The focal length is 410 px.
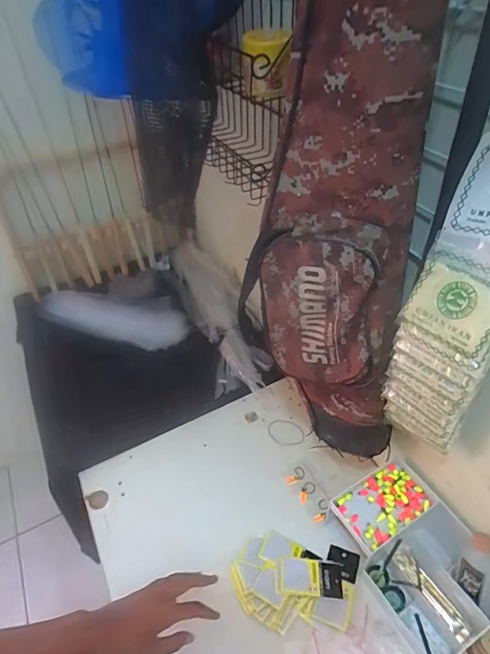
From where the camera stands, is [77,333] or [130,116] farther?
[77,333]

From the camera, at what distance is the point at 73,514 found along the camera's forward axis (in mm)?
800

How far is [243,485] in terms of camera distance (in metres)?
0.75

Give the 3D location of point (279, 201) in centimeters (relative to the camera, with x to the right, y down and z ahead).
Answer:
(4.0, -14.5, 47.2)

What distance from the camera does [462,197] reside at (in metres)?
0.38

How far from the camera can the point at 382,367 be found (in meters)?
0.53

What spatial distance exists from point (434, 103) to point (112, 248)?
3.051 ft

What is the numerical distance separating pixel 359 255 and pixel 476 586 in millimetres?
491

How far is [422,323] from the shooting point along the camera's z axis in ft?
1.45

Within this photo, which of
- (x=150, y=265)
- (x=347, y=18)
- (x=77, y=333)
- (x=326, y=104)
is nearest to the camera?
(x=347, y=18)

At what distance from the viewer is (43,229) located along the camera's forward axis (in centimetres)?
104.9

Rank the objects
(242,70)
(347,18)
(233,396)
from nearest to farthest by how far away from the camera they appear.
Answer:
(347,18), (242,70), (233,396)

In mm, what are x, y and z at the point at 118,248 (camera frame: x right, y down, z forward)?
(-353, -218, 1141)

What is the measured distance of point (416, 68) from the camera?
33.6cm

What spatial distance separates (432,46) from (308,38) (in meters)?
0.11

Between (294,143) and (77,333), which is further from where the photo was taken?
(77,333)

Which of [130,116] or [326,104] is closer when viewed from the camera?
[326,104]

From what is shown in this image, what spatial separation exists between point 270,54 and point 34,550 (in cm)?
156.1

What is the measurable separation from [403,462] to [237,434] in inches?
12.29

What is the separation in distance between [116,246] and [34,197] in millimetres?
234

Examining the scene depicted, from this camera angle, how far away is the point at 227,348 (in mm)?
929

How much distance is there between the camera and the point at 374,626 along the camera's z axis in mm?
581

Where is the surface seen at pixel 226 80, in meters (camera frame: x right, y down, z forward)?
(-0.024, -0.328, 0.544)
